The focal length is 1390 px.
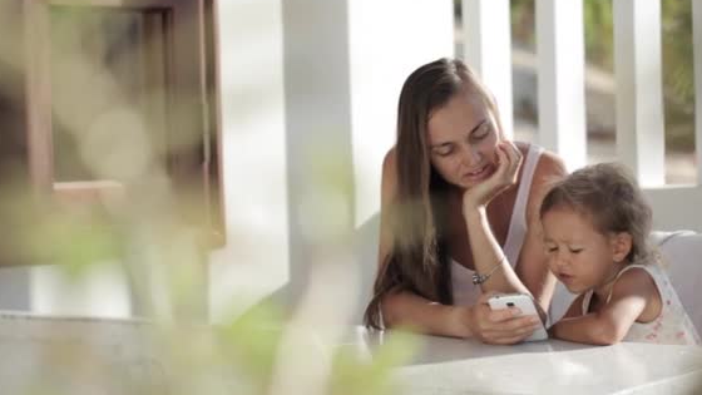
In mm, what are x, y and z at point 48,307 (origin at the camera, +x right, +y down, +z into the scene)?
(-115, 42, 530)

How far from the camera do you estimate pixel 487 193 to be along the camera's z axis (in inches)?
109

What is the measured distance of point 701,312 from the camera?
286cm

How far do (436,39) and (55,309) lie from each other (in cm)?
366

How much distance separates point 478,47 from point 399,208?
1.27 meters

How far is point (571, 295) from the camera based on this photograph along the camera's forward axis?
3220mm

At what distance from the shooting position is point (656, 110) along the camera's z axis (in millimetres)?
446

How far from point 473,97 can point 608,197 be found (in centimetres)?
37

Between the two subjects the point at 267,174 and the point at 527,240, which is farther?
the point at 267,174

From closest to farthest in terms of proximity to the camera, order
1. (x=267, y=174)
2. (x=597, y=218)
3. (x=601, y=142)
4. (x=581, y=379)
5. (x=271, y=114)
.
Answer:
1. (x=601, y=142)
2. (x=271, y=114)
3. (x=581, y=379)
4. (x=597, y=218)
5. (x=267, y=174)

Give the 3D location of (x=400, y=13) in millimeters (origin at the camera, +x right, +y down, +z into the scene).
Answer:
(142, -528, 3983)

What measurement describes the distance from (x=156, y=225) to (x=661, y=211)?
353 cm

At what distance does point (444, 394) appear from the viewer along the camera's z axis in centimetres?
141

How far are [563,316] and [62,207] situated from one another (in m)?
2.54

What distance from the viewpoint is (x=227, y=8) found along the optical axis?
2.46 feet

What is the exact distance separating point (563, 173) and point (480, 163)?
30 cm

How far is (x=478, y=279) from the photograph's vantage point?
2.73m

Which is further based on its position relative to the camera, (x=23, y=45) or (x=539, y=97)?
(x=539, y=97)

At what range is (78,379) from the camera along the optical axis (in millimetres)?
482

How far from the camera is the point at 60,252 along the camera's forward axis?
0.47 metres

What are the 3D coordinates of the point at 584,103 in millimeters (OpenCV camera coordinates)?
(115, -46, 682)

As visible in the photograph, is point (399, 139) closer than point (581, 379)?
No

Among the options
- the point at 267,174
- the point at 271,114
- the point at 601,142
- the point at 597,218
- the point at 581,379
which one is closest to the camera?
the point at 601,142
